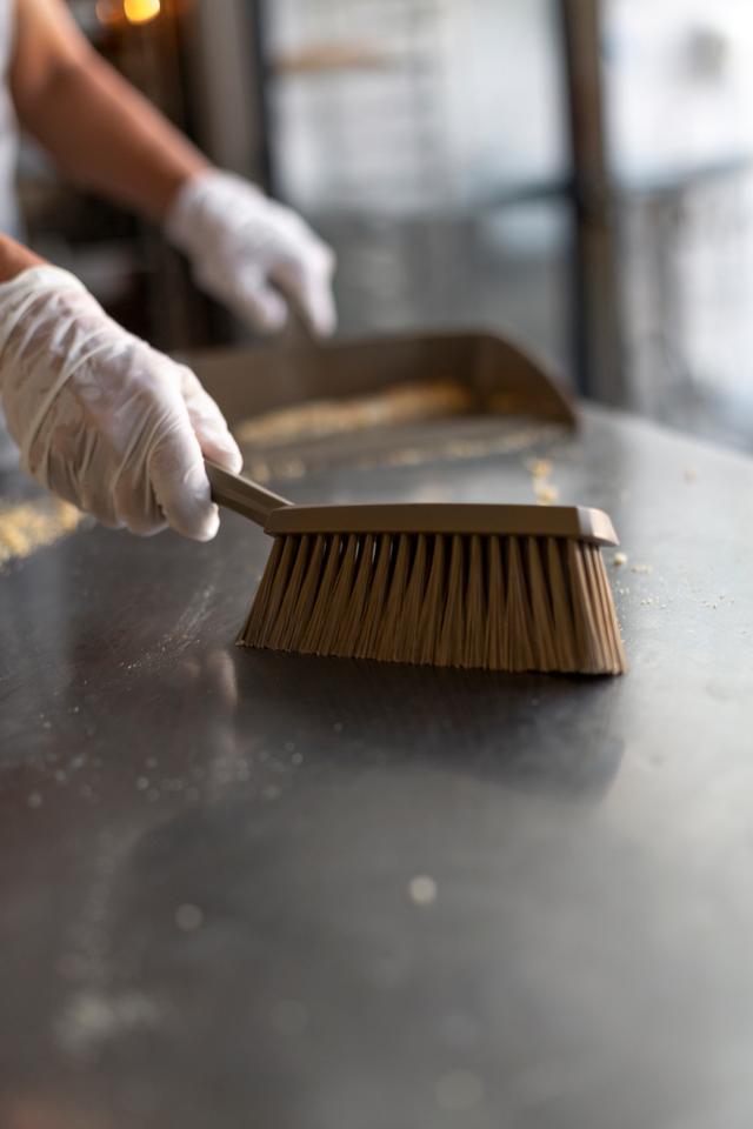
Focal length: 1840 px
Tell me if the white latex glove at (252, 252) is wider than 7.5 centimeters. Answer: yes
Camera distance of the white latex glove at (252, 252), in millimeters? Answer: 1509 millimeters
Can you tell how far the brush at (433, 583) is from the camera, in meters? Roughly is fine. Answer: 0.82 meters
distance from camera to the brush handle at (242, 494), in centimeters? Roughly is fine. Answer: 88 centimeters
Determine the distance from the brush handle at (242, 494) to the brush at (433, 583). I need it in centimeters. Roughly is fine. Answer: 11 centimeters
